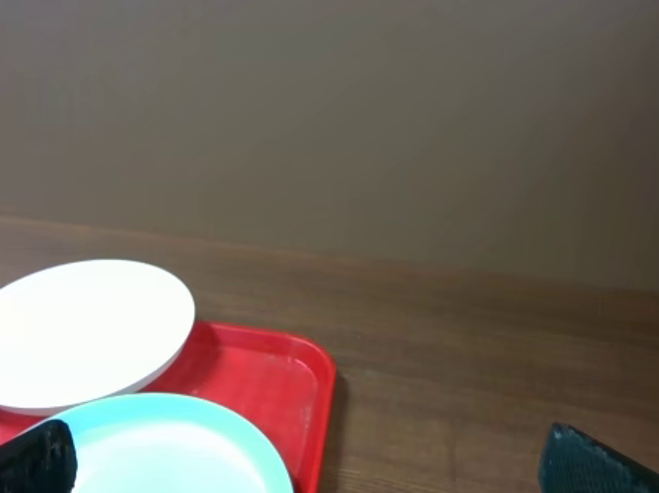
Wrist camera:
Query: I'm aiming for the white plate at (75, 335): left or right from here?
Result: left
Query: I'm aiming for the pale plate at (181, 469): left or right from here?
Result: left
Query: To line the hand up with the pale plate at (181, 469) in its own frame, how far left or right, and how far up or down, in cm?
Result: left: 8.2 centimetres, then down: 17.6 centimetres
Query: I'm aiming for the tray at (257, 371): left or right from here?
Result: left
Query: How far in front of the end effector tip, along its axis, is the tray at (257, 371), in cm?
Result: 26.1 centimetres
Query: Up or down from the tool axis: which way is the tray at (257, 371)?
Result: down
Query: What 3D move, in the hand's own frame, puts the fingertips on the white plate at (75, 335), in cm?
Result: left: 20.6 centimetres, then down: 15.9 centimetres, then forward: 28.7 centimetres
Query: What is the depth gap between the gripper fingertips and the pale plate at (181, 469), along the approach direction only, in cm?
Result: 15.5 centimetres
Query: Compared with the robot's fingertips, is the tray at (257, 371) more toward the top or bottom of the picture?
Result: top
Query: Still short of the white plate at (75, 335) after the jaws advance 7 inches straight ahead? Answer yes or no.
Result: yes
